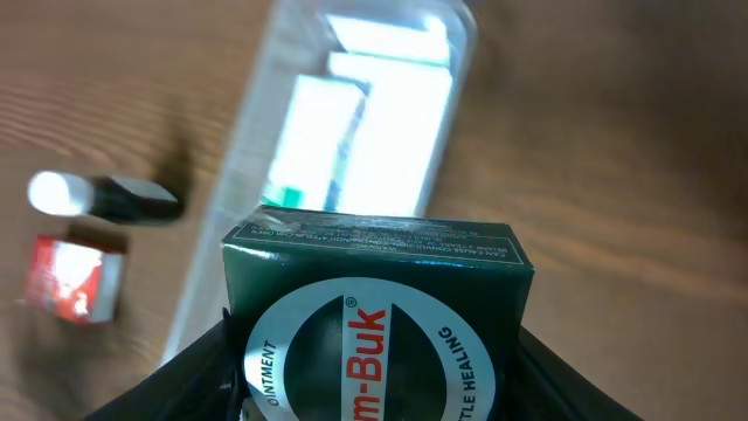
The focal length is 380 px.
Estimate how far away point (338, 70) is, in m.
0.308
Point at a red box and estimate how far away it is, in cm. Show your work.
Position in the image: (76, 269)
Edge pixels: (29, 272), (117, 290)
Size in the image = sqrt((117 - 29)**2 + (290 - 272)**2) = 90 px
Real size ~ 8.2 cm
Distance = focal length * real size / size in the image = 380 * 8.2 / 90 = 34.6 cm
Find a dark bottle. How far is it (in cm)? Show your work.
Position in the image: (123, 199)
Edge pixels: (104, 218), (107, 177)
Size in the image = sqrt((107 - 104)**2 + (218 - 177)**2) = 41 px
Real size ~ 3.3 cm
Distance = focal length * real size / size in the image = 380 * 3.3 / 41 = 30.6 cm
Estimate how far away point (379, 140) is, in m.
0.287
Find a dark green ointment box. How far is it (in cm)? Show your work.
Position in the image: (378, 299)
Edge pixels: (232, 312), (522, 316)
Size in the image = sqrt((522 - 232)**2 + (316 - 312)**2) = 290 px
Real size ~ 5.6 cm
Distance = focal length * real size / size in the image = 380 * 5.6 / 290 = 7.3 cm
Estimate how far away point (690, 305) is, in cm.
26.5
